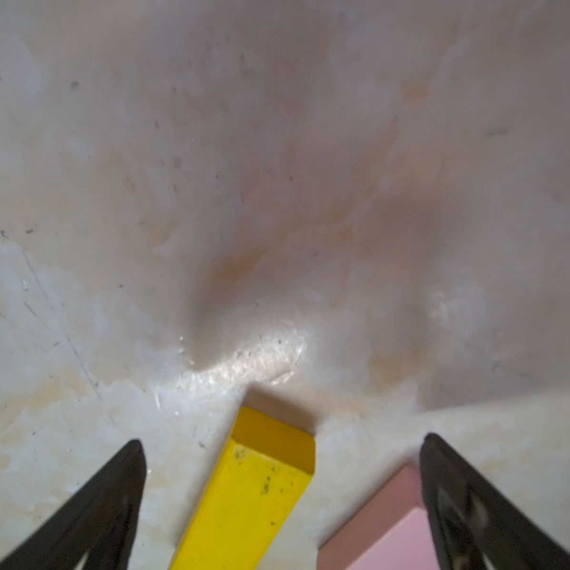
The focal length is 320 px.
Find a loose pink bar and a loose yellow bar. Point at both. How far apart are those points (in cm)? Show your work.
Loose pink bar: pixel (385, 522), depth ≈ 10.7 cm
Loose yellow bar: pixel (252, 498), depth ≈ 10.8 cm
Difference in the image plane ≈ 4.5 cm
Depth difference = 10.8 − 10.7 = 0.1 cm
Distance = √(difference in the image plane² + depth difference²) = √(4.5² + 0.1²) = 4.5 cm
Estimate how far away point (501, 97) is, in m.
0.079
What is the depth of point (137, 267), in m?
0.103
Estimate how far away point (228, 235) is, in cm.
9.6
